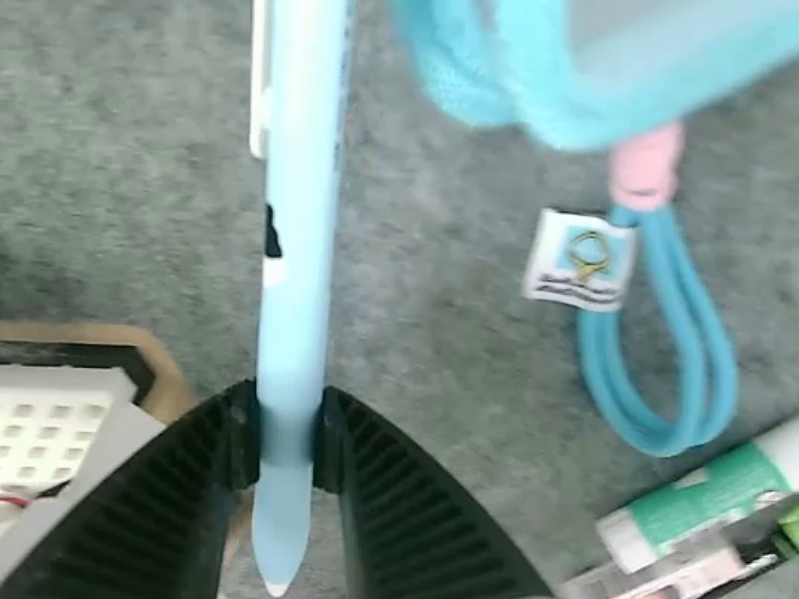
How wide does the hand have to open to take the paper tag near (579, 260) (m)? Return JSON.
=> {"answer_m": 0.03}
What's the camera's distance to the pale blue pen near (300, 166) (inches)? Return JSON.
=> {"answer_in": 4}
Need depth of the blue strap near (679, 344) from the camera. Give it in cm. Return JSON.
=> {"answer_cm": 21}
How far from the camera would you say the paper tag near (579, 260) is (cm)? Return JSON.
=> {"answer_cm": 20}
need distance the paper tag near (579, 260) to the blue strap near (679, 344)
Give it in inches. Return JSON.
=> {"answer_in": 2}
